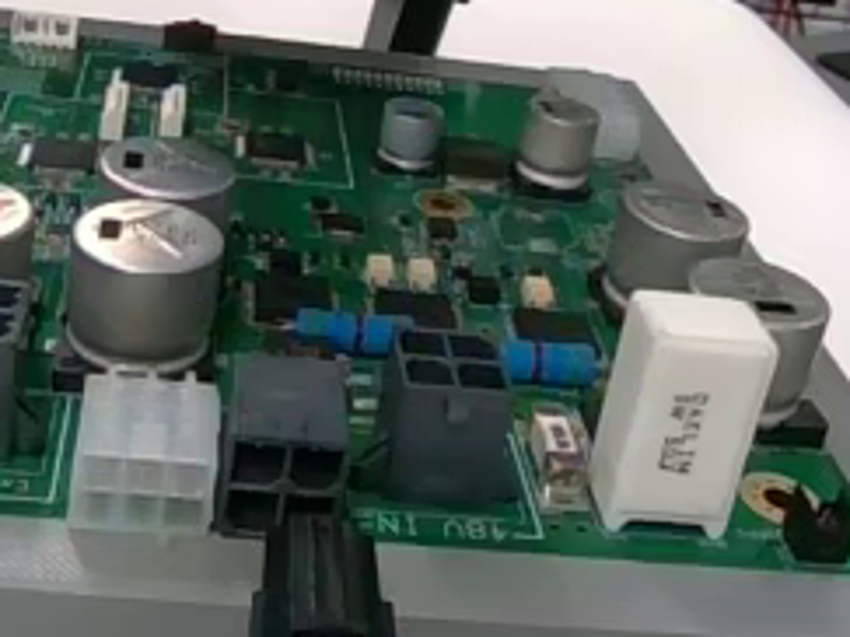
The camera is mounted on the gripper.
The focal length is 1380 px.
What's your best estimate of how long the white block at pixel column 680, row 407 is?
2.5 cm
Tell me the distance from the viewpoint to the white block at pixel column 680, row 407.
14.8 cm
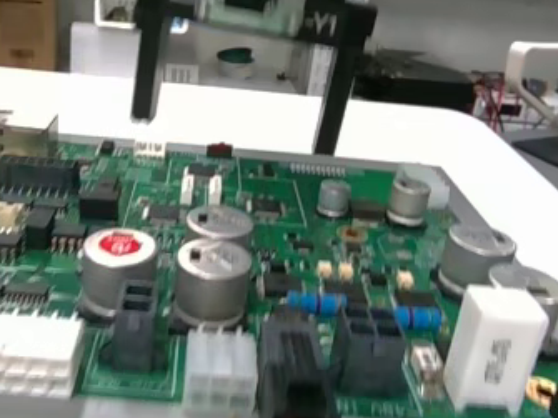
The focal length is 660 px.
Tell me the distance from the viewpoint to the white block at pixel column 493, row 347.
13.4 cm
